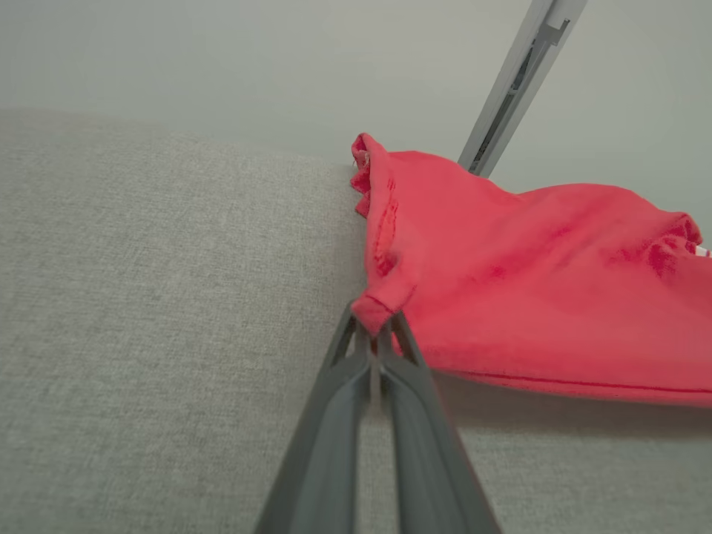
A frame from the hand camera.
The point at (268, 383) lies at roughly 5.9 in from the camera.
The point at (198, 489) lies at roughly 4.7 in from the camera.
The point at (551, 505) lies at roughly 5.3 in from the camera.
The point at (52, 228) lies at roughly 7.5 in from the camera.
The point at (71, 468) lies at roughly 4.6 in from the camera.
The point at (293, 351) lies at roughly 6.4 in from the camera.
From the look of it, the point at (1, 354) is 5.4 in from the camera.
From the point at (1, 354) to the point at (198, 489) it is 3.7 in.
